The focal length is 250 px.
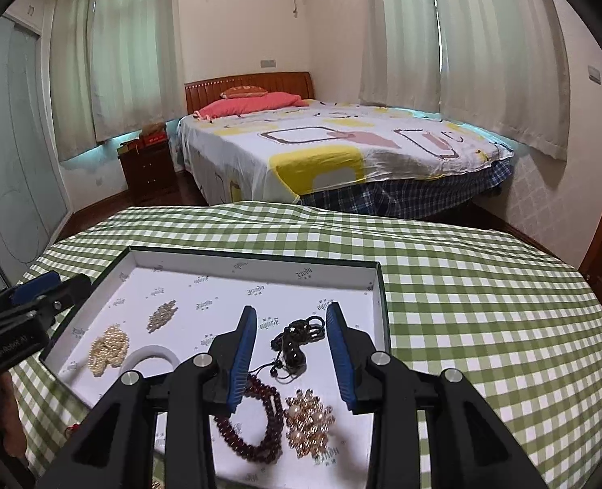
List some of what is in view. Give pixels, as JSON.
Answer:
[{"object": "deep-red bead bracelet", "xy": [253, 424]}, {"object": "dark beaded cord", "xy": [298, 339]}]

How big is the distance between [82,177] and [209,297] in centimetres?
254.7

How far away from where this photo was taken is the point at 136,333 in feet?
0.694

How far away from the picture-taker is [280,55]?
213.2 cm

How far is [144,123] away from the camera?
1738 millimetres

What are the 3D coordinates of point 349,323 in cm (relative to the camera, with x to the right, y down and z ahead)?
(4.7, 7.4, 22.4)

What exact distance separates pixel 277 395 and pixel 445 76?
1808mm

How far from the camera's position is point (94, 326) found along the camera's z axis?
0.695 ft

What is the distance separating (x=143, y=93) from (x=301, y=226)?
2.306 m

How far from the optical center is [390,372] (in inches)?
2.69

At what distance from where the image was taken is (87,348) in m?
0.185

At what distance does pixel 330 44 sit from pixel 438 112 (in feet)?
4.568

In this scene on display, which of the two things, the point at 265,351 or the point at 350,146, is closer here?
the point at 265,351

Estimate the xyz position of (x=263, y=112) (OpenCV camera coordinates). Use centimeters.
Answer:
(-27.4, -99.3, 167.1)

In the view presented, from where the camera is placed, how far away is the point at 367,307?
23.8cm

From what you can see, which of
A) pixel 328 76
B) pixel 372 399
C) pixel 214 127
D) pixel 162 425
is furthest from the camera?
pixel 328 76

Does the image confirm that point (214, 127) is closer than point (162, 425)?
No

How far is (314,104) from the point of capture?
84.63 inches
